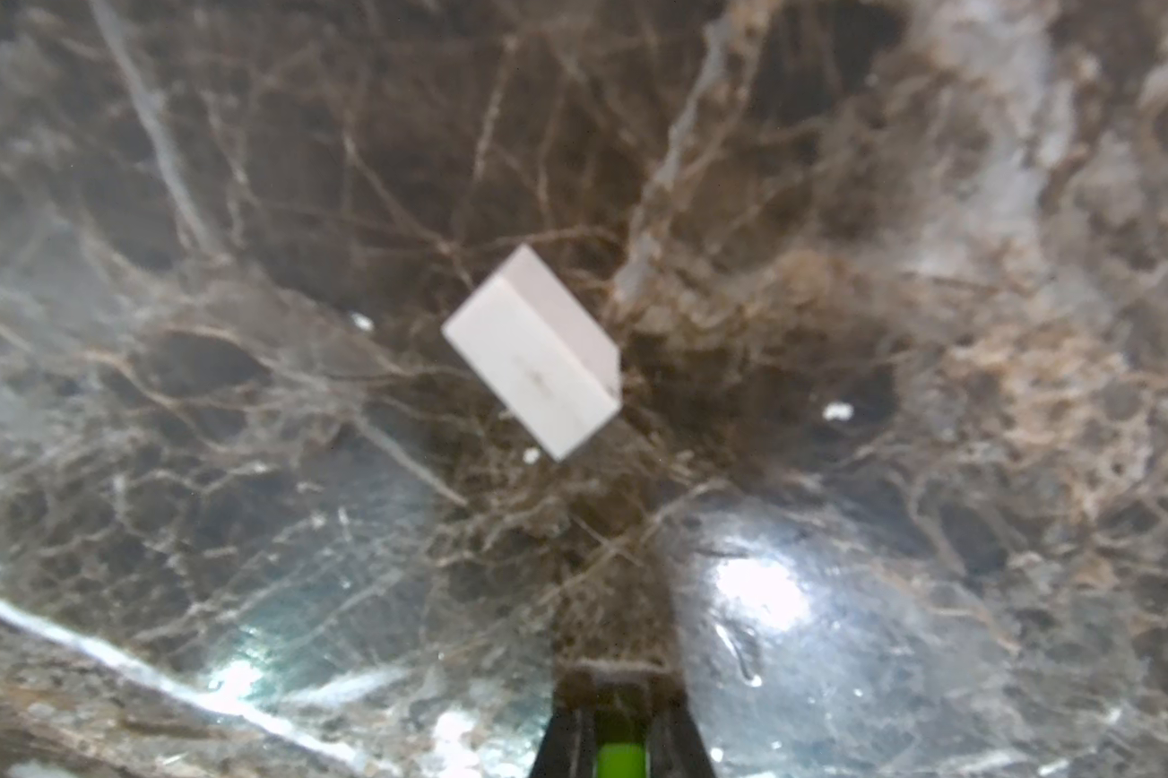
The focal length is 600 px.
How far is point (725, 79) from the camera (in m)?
0.062
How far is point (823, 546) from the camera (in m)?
0.082
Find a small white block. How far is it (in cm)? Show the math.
Pixel: (526, 337)
Edges: (481, 285), (604, 423)
Size in pixels = √((604 - 481)² + (423 - 285)²) = 185 px
Actual size ≈ 1.6 cm
Depth = focal length × actual size / size in pixels = 600 × 1.6 / 185 = 5.2 cm
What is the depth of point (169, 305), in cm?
7.0
